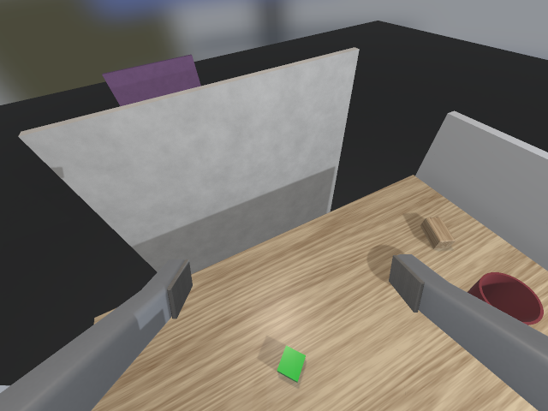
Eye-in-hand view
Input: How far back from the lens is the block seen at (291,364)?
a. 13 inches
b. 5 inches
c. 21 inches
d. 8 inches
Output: a. 13 inches
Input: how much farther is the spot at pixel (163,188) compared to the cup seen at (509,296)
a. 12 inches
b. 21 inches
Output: a. 12 inches
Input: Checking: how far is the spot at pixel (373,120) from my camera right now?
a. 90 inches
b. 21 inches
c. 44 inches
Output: a. 90 inches
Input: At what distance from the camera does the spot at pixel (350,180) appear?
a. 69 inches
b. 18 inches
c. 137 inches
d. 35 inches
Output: a. 69 inches
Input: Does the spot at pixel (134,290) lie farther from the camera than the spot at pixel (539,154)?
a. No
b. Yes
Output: b. Yes
